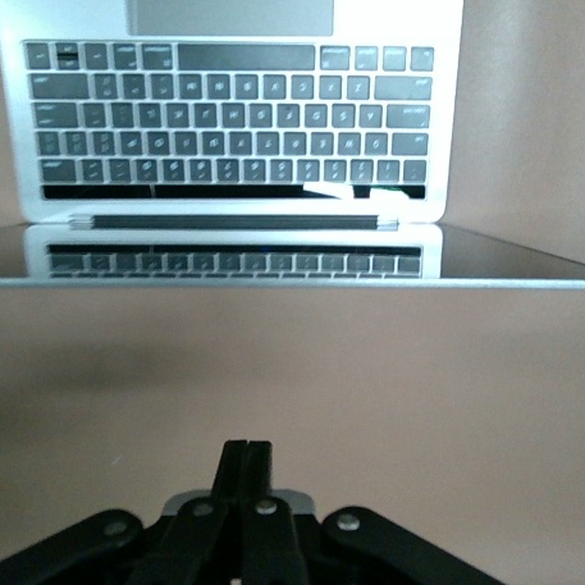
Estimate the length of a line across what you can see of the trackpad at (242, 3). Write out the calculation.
True span ≈ 13.2 cm
Edge pixels: (128, 3), (333, 3)
Span in pixels = 333 - 128 = 205 px
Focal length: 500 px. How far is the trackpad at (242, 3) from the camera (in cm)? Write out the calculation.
Depth = focal length · true span / span in pixels = 500 · 13.2 / 205 = 32.2 cm
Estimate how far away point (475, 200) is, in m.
0.36
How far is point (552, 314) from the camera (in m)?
0.38
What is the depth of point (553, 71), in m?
0.34
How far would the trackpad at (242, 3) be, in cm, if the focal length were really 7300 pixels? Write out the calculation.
Depth = focal length · true span / span in pixels = 7300 · 13.2 / 205 = 470.0 cm
